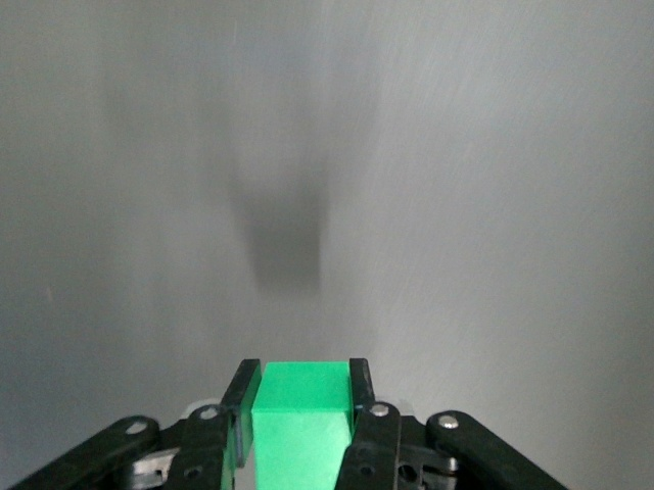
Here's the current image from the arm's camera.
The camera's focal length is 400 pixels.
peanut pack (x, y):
no peanut pack in this image
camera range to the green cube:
0.126m
